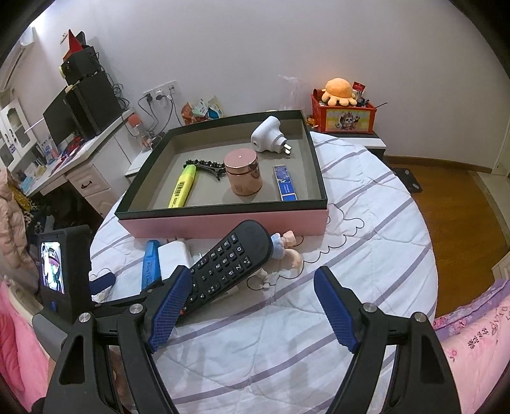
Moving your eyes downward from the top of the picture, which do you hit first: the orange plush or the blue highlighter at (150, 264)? the orange plush
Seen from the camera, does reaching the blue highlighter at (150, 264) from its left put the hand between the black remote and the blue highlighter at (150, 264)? no
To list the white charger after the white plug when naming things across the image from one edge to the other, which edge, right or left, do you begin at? right
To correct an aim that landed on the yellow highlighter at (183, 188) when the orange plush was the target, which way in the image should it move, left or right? right
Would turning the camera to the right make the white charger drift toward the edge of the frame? yes
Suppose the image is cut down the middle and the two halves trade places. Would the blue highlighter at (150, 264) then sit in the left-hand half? no
